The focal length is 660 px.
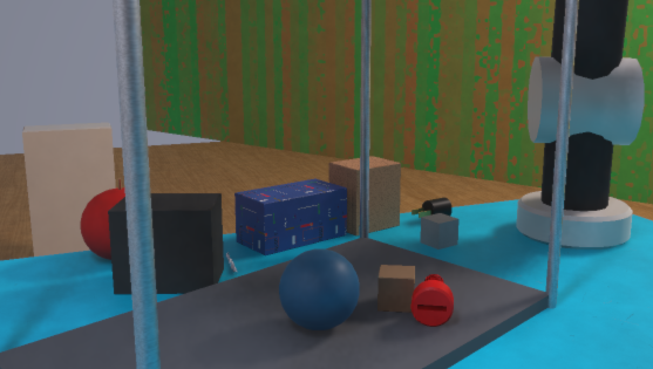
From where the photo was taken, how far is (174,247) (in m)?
0.559

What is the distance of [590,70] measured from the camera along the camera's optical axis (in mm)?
641

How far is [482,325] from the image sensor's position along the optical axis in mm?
476

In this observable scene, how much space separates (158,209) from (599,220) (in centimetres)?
42.6

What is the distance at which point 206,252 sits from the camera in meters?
0.560

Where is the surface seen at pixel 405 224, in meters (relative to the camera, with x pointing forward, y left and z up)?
(0.757, -0.091, -0.046)

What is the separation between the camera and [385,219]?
2.412ft

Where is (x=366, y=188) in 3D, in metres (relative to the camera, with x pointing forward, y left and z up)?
(0.662, -0.040, -0.003)

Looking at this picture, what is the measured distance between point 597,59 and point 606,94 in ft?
0.119

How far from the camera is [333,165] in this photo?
28.76 inches

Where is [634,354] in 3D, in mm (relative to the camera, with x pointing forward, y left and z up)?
(452, -215, -119)

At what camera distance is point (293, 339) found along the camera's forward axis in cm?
46.1

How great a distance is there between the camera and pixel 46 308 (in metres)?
0.545

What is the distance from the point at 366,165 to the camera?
657mm
